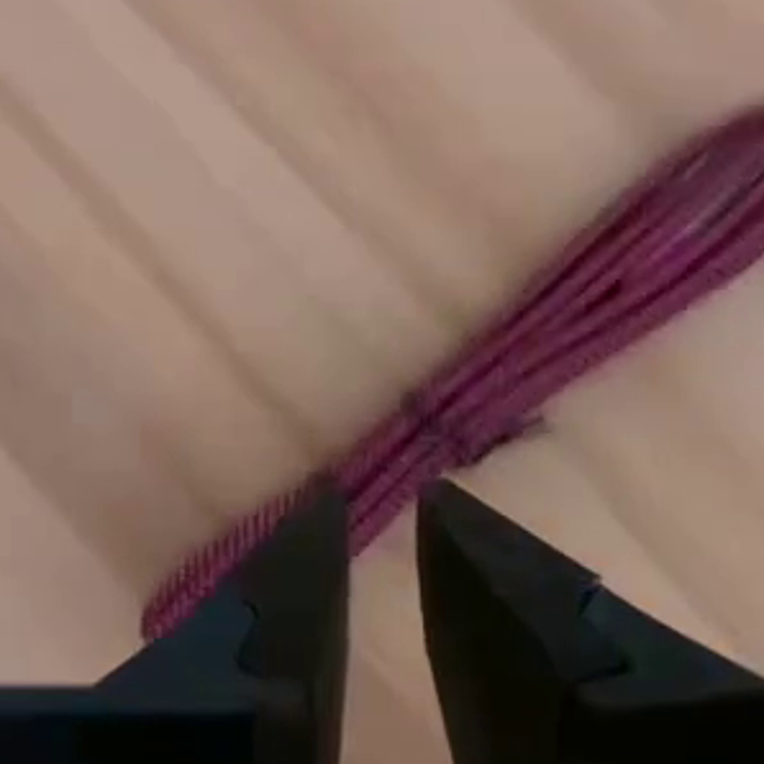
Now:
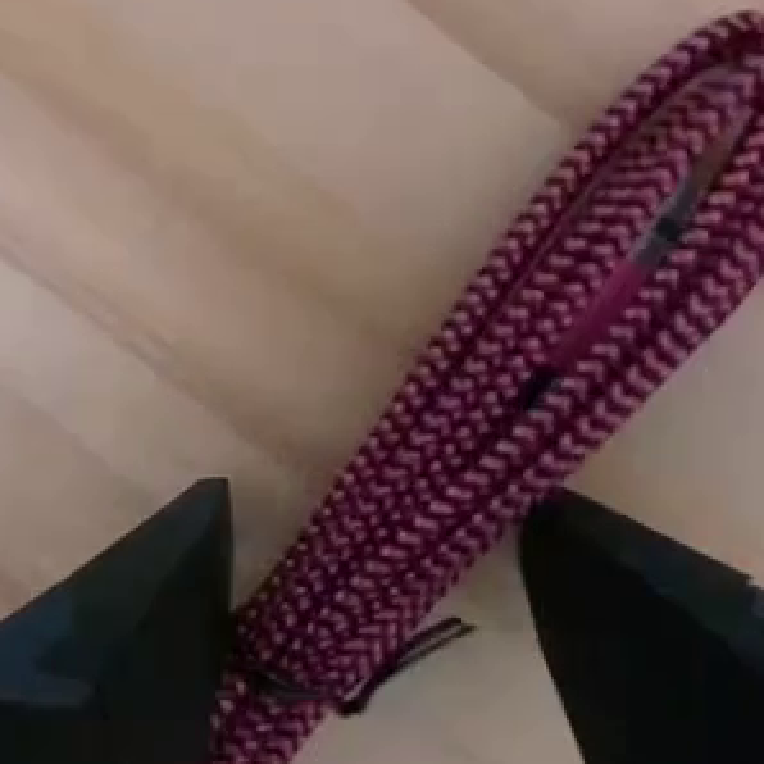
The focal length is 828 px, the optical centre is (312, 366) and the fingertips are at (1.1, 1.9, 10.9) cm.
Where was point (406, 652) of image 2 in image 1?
[513, 430]
